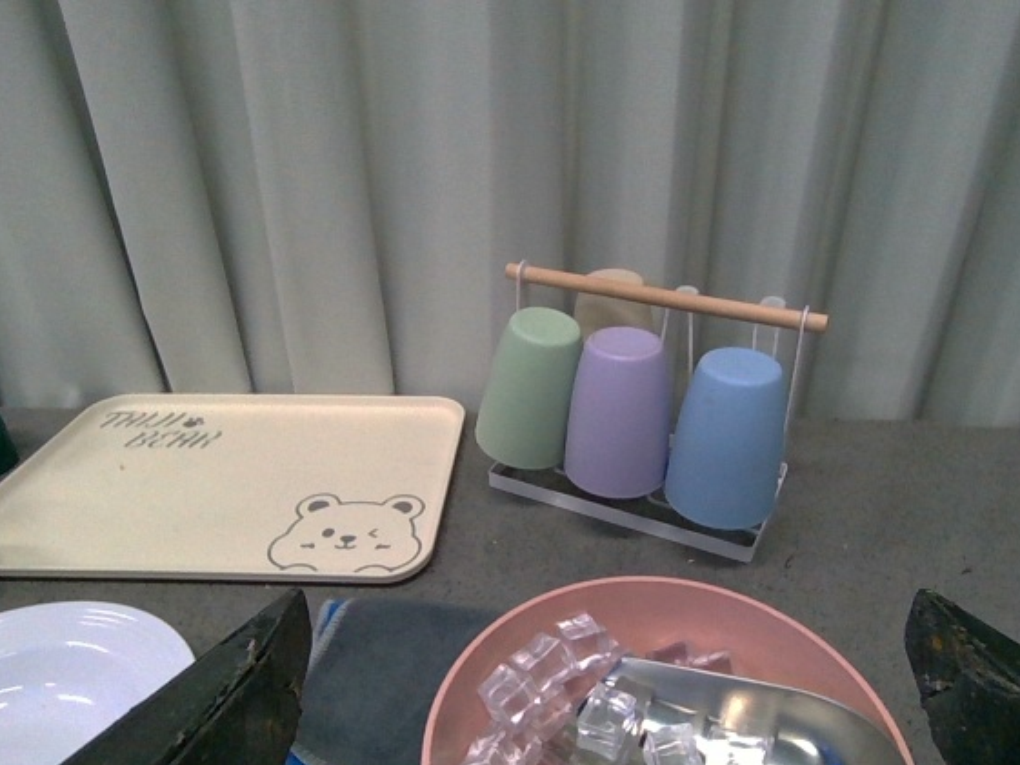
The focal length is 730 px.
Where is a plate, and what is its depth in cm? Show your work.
Position in the image: (299, 489)
Opposite edges: (1, 484), (446, 492)
Size in pixels = sqrt((446 - 1)**2 + (492 - 484)**2) = 445 px
Actual size ~ 38.9 cm
Depth = focal length * actual size / size in pixels = 730 * 38.9 / 445 = 63.8 cm
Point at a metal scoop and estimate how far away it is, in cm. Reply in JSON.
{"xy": [828, 749], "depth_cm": 29.6}
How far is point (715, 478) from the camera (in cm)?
48.0
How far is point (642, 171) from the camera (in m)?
0.627
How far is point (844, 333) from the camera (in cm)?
73.0
